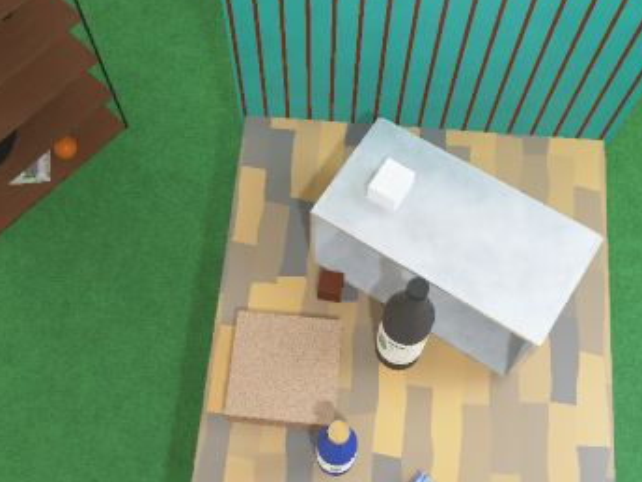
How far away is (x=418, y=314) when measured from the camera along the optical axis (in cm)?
117.6

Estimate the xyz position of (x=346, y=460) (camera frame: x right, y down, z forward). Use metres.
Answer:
(0.037, 0.319, 1.181)

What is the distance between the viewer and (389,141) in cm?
131.7

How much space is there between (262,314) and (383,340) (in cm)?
21.1

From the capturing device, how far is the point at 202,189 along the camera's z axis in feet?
7.763

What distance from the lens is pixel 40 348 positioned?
2172 mm

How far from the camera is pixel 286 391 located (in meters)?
1.306

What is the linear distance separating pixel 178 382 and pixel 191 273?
0.310 m

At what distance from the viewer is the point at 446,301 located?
4.658 ft

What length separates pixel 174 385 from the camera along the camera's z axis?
213.4cm

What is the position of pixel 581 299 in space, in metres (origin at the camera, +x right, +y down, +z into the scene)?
(0.444, 0.101, 1.433)

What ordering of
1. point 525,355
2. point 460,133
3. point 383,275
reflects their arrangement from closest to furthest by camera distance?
point 525,355 → point 383,275 → point 460,133

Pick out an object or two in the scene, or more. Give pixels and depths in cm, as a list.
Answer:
- bottle [336, 449]: 115.1 cm
- box [284, 370]: 132.0 cm

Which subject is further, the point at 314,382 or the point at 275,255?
the point at 275,255

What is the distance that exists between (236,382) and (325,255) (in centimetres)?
28.7

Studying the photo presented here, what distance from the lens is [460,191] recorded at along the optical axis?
1.282 meters

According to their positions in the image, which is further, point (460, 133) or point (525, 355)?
point (460, 133)

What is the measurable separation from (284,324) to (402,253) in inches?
9.61
